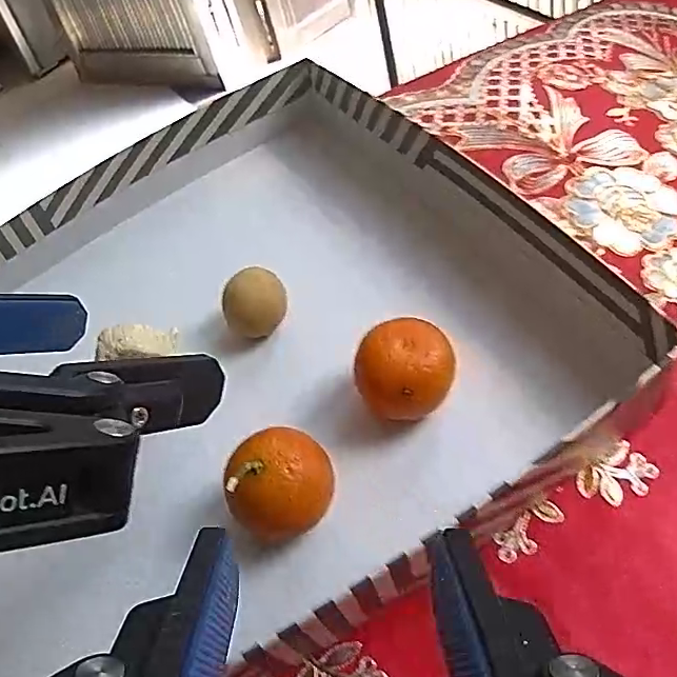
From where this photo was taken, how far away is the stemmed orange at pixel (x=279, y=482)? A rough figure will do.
Roughly 18 centimeters.
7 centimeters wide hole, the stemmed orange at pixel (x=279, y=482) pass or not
Yes
